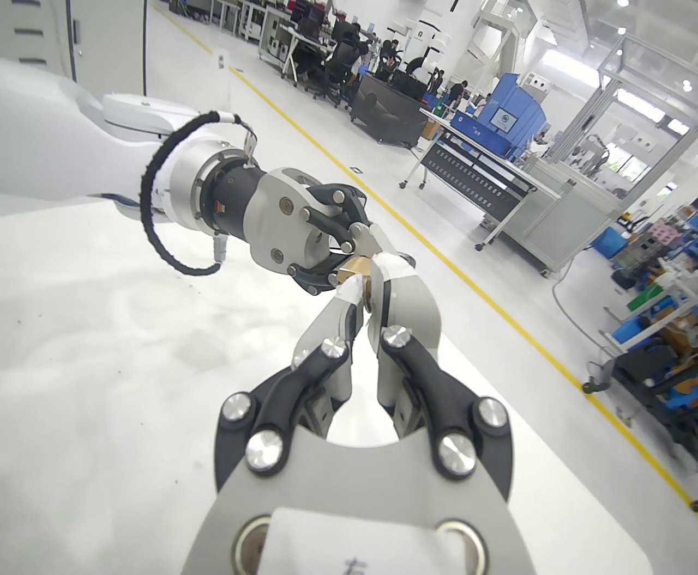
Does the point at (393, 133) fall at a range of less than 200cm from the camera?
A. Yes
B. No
B. No
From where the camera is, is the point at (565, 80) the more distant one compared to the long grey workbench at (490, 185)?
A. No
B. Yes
B. Yes
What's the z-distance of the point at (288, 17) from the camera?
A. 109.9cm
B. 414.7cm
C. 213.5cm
B. 414.7cm
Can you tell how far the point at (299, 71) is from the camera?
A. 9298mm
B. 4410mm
B. 4410mm
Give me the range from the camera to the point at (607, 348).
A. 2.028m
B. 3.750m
A. 2.028m
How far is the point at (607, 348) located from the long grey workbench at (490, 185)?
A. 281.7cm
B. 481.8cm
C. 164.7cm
C. 164.7cm
